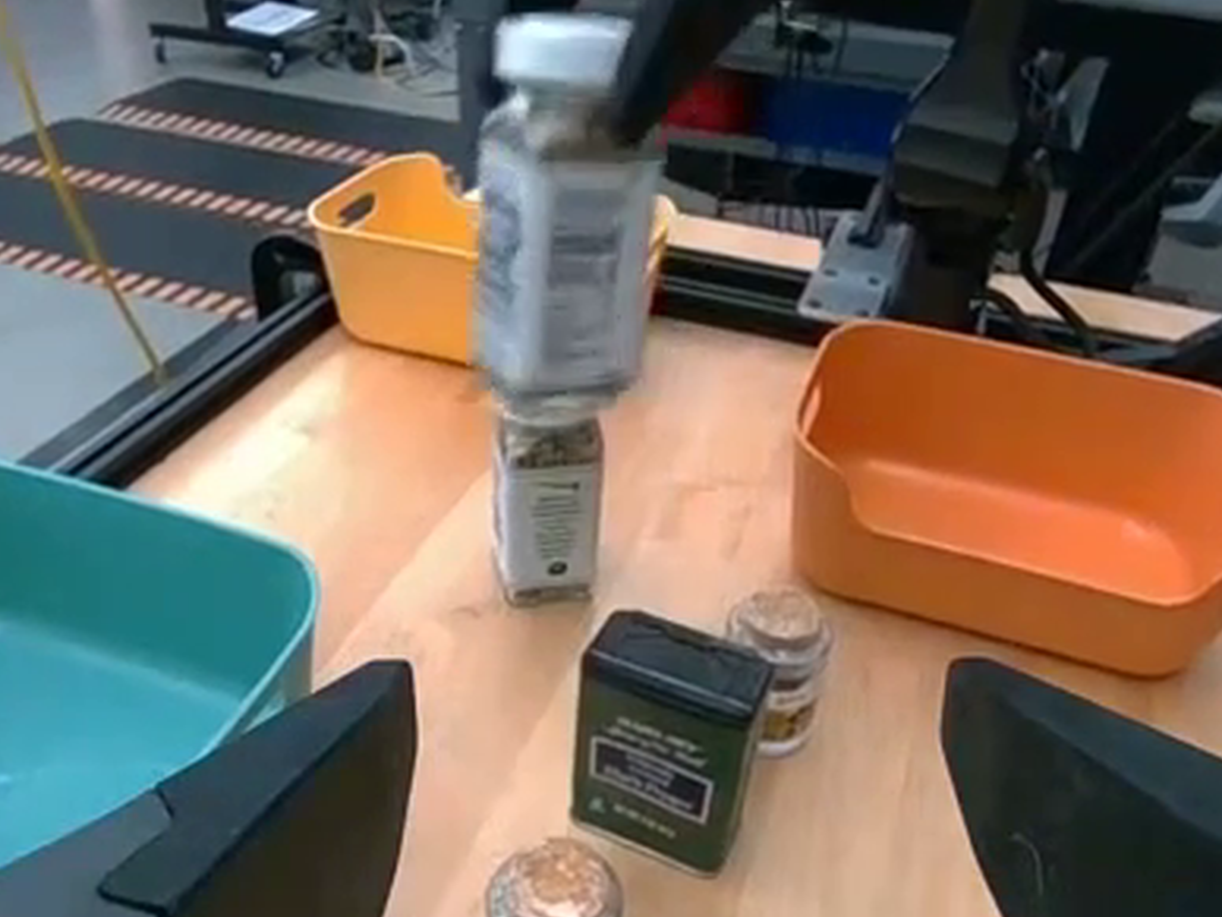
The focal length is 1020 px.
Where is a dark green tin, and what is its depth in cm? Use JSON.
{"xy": [669, 745], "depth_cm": 32.5}
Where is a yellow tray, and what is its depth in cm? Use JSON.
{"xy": [398, 253], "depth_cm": 58.0}
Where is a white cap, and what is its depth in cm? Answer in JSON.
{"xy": [565, 51], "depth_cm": 27.0}
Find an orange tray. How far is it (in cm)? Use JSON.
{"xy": [1040, 490], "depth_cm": 53.4}
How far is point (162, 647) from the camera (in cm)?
40.6
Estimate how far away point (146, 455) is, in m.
0.524
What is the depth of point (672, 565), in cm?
48.4
